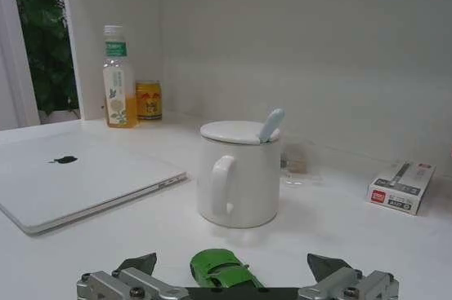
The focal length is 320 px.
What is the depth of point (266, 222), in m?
0.34
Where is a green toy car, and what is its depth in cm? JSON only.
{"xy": [216, 267], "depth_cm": 24.5}
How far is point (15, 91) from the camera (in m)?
1.87
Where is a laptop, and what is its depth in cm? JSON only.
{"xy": [46, 182], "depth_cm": 40.3}
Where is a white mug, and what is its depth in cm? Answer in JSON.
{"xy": [239, 167], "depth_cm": 30.5}
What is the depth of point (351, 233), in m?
0.33
